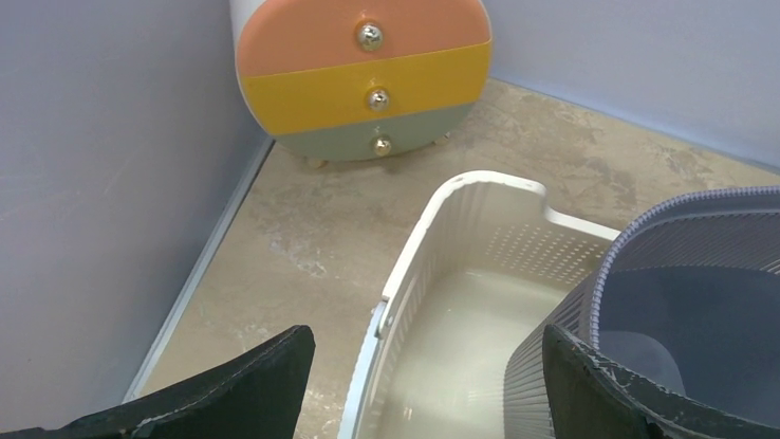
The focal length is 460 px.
the grey ribbed plastic bin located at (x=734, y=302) horizontal side vs hand: right
the basket located at (x=497, y=256) offset left or right of the fingertips: right 5.4 cm
the grey ribbed plastic bin distance to camera: 36.5 cm
remaining fingertip advance to the basket located at (x=497, y=256): 23.4 cm
